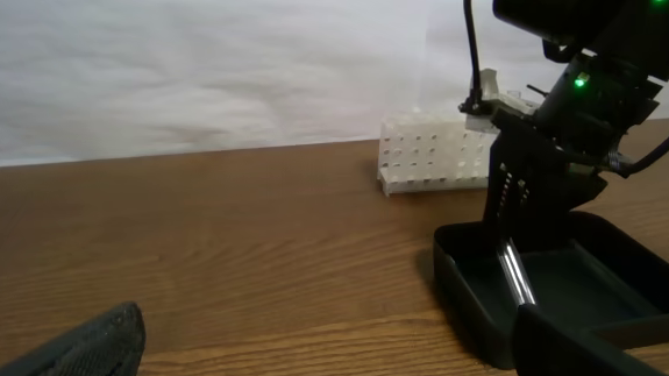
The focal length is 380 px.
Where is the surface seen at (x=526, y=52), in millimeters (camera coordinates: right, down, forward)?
(326, -229, 642)

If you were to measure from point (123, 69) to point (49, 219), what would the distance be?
0.765 ft

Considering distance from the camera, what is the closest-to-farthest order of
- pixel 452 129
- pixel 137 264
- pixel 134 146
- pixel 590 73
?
pixel 590 73, pixel 137 264, pixel 452 129, pixel 134 146

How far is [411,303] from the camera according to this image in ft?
1.104

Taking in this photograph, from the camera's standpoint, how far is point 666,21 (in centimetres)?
22.5

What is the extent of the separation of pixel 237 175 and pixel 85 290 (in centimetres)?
25.0

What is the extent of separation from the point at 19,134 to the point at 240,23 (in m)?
0.375

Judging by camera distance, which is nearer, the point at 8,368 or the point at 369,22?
the point at 8,368

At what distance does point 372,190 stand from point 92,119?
438mm

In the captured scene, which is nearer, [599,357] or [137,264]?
[599,357]

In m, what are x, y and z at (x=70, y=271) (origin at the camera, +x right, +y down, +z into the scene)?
(-0.262, 0.083, 0.365)

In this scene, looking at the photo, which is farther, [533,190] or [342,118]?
[342,118]

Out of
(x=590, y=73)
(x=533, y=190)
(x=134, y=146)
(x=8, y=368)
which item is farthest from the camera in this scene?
(x=134, y=146)

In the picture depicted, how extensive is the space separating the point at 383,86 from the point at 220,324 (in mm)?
454

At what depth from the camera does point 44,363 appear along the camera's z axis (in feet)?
0.213

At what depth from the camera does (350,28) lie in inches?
22.31

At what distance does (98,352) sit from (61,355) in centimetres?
1.1

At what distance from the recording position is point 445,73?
2.075ft

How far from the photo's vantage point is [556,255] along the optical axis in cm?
39.1

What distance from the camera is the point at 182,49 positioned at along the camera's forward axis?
0.538 meters

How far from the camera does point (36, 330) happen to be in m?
0.305

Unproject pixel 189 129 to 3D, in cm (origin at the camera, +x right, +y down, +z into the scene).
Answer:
(-23.3, -9.4, 59.8)

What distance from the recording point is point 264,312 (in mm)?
324
